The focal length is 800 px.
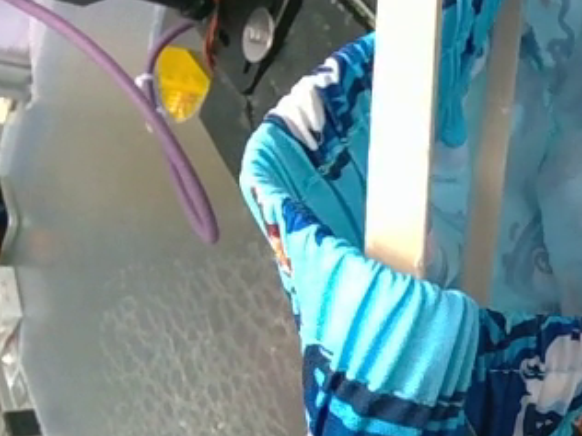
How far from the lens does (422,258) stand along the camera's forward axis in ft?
0.284

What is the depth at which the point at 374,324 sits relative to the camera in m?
0.079

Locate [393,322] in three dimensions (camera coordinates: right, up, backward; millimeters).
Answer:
(10, -10, -79)

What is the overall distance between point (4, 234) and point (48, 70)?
0.182 meters

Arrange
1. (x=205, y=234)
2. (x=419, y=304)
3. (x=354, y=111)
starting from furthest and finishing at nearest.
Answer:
1. (x=205, y=234)
2. (x=354, y=111)
3. (x=419, y=304)

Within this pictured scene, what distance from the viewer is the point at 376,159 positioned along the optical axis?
0.303 feet

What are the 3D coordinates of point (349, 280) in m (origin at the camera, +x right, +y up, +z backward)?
(0.006, -0.006, -0.081)

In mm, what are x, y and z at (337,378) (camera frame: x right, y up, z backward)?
(5, -16, -81)

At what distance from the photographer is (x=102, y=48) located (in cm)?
67.6

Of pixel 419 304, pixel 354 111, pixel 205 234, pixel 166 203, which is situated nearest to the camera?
pixel 419 304

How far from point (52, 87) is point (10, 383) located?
0.973 ft

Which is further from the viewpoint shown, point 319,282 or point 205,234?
point 205,234

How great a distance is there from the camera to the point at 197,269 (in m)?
0.527

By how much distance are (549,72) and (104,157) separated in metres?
0.542

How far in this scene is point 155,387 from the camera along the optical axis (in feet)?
1.878

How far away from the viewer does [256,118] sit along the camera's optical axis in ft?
1.542

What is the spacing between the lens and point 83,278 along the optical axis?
696 millimetres

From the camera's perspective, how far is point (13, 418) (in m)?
0.790

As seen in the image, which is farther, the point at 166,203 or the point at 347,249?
the point at 166,203

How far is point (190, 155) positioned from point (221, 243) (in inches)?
2.95

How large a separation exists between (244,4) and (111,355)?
0.300m

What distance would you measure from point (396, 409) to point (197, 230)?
17.82 inches

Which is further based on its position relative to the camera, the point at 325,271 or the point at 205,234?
the point at 205,234
